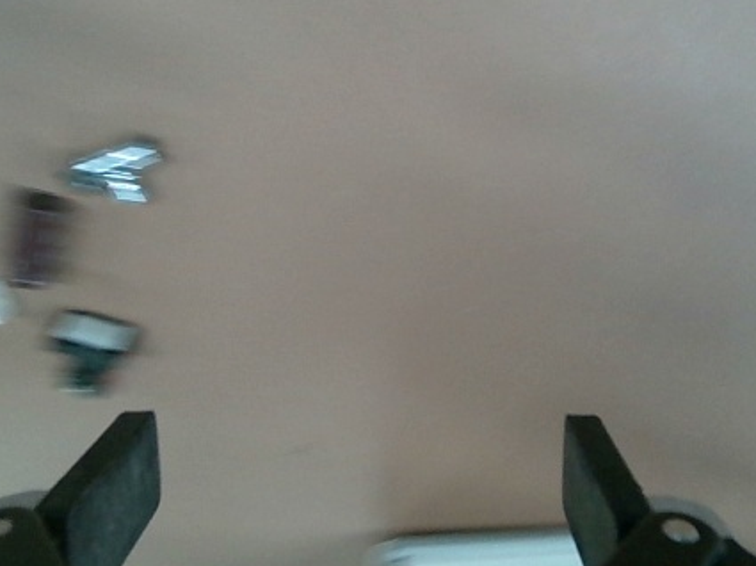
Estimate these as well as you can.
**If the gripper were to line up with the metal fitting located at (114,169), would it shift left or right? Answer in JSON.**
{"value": "left"}

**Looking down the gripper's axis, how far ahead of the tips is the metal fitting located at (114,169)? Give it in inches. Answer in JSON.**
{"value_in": 11.2}

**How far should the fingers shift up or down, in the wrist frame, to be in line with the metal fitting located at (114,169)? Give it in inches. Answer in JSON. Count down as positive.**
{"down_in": -2.1}

